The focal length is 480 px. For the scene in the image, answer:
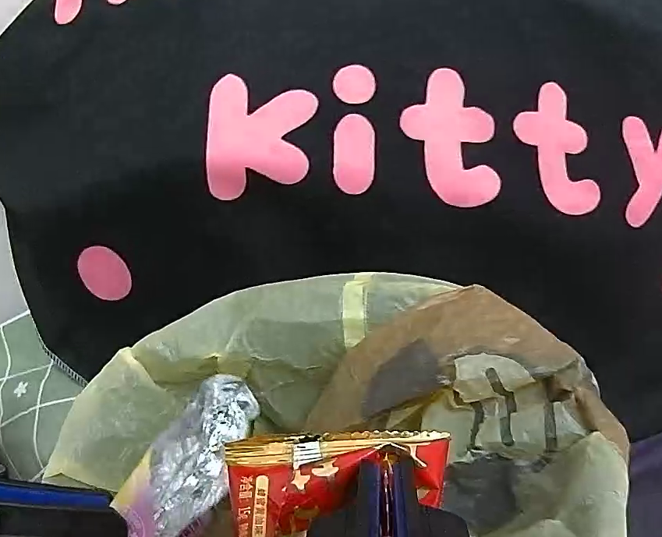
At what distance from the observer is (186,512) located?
137 millimetres

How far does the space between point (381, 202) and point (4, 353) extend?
32.0 cm

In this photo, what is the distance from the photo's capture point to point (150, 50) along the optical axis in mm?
235

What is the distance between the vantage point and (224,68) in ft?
0.75

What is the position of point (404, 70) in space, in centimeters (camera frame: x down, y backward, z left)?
(-10.1, -22.8, -3.4)

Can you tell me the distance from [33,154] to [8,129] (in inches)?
1.62

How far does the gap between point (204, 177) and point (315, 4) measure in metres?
0.11

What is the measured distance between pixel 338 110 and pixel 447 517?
0.19 metres

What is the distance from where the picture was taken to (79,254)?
25.2cm

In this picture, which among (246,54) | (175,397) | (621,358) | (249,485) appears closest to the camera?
(249,485)

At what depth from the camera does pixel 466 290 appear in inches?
6.91

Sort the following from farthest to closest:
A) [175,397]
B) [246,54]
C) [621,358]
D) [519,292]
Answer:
1. [621,358]
2. [519,292]
3. [246,54]
4. [175,397]

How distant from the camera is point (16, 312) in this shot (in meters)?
0.37

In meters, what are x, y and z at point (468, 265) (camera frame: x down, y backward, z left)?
(-0.003, -0.248, -0.072)

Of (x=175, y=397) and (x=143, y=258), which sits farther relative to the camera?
(x=143, y=258)

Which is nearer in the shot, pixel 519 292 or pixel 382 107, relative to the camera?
pixel 382 107

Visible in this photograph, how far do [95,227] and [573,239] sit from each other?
269 mm

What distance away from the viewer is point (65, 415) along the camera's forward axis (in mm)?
279

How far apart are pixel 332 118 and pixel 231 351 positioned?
12.0cm

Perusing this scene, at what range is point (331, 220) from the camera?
236 mm

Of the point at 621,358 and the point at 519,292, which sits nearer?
the point at 519,292

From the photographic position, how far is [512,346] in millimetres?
146

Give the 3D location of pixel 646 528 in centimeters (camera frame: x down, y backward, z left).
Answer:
(20.8, -29.6, -26.2)
